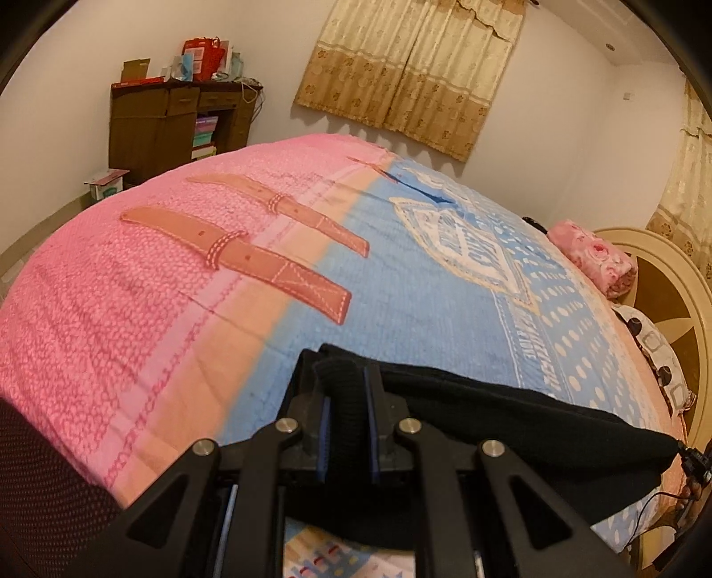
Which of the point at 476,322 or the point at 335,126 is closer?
the point at 476,322

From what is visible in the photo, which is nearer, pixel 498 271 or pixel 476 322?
pixel 476 322

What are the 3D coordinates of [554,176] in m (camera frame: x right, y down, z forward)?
(1.866, -1.155, 1.719)

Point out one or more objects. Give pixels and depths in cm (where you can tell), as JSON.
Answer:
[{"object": "brown cabinet", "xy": [174, 120], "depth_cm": 104.4}, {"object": "black pants", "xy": [512, 418], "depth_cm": 12.4}, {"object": "pink rolled blanket", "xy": [596, 258]}, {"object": "round headboard", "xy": [668, 276]}]

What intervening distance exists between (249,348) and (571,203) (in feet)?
8.742

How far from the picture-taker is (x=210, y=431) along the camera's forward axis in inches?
5.49

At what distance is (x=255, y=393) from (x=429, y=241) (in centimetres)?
37.7

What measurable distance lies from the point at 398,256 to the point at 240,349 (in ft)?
0.808

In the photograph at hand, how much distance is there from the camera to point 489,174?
1.908 metres

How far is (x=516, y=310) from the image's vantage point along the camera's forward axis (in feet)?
1.243

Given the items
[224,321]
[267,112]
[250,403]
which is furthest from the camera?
[267,112]

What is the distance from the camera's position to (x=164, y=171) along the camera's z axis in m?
1.214

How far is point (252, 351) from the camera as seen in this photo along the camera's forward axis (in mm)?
186

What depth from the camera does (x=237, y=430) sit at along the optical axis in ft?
0.482

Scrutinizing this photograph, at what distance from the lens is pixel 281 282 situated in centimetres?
24.0

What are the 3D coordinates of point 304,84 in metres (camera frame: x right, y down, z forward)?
(-0.350, -1.787, 1.655)

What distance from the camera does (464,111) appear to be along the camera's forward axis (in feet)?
5.256

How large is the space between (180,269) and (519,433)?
0.274m
